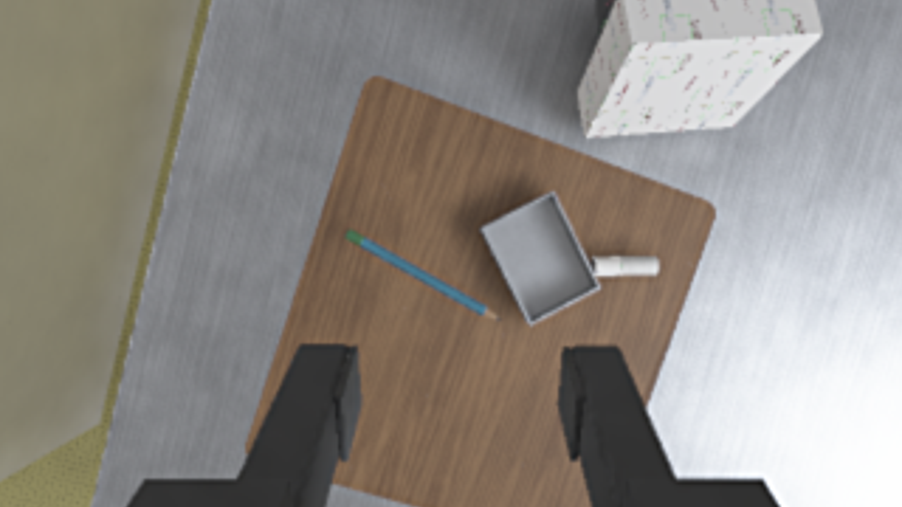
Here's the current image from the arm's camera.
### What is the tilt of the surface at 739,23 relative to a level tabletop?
15 deg

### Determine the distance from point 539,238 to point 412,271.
101 millimeters

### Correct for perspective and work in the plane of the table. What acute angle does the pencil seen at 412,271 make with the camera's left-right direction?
30 deg

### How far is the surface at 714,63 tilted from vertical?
17 deg

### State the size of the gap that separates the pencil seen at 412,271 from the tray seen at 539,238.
17 millimeters

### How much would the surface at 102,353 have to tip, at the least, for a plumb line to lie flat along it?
1 deg

